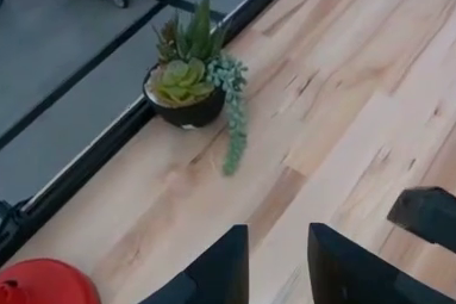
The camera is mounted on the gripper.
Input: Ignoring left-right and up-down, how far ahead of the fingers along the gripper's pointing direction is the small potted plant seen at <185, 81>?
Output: It's 34.1 cm.
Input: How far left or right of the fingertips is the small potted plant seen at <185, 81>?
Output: From here, 8.0 cm to the left.
